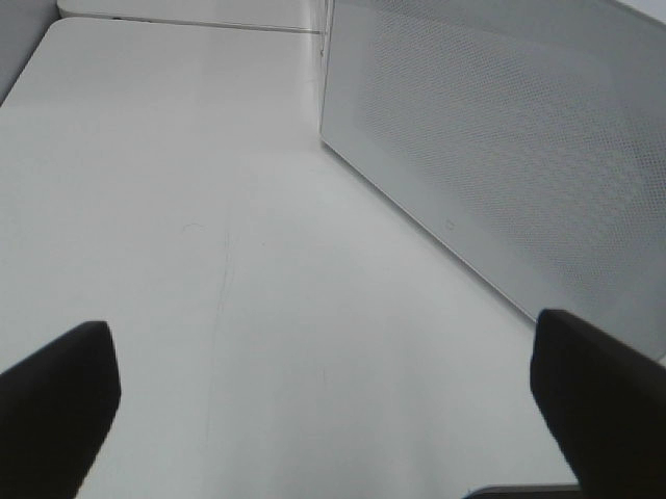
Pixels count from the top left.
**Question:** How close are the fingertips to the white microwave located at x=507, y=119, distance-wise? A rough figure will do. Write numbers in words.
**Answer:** Two hundred eighty-eight millimetres.

